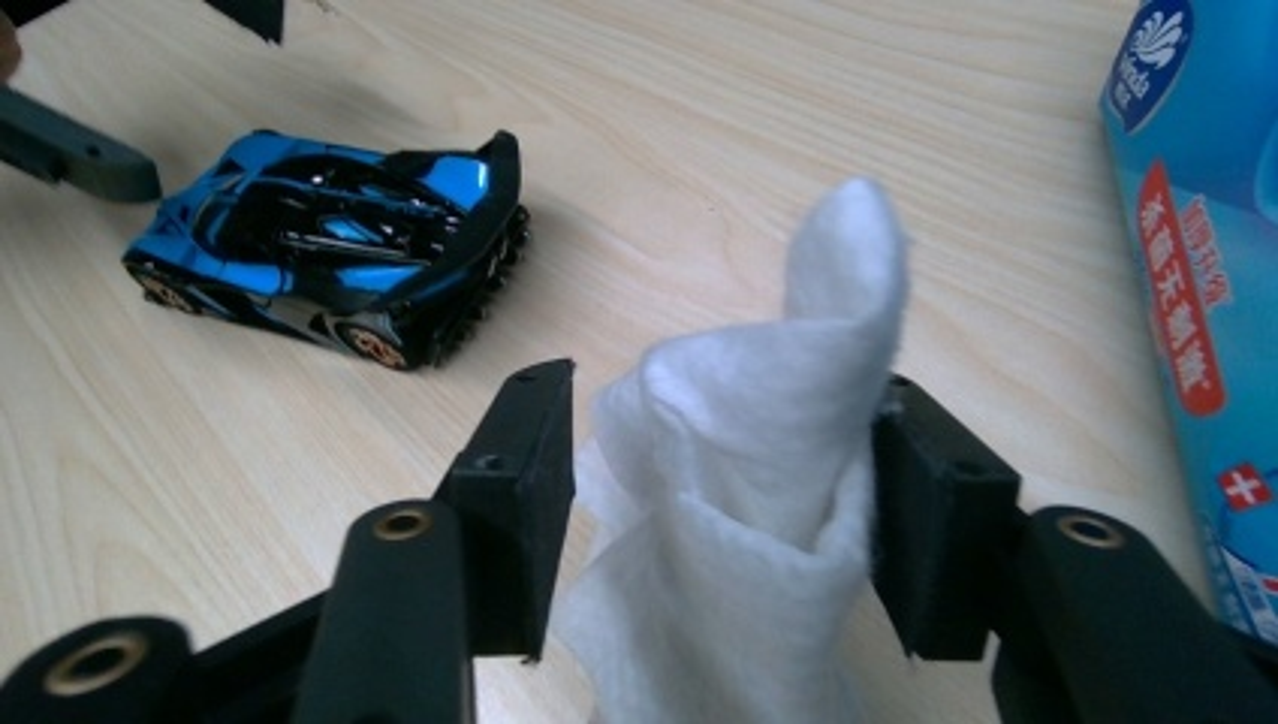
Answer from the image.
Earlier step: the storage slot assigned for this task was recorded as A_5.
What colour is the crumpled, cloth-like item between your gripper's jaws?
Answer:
The crumpled item is white.
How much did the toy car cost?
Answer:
Can't tell from the photo.
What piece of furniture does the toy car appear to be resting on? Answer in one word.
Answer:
Table
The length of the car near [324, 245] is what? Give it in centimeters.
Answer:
Estimated 12.6 cm.
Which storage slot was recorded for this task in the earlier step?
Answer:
Slot A_5
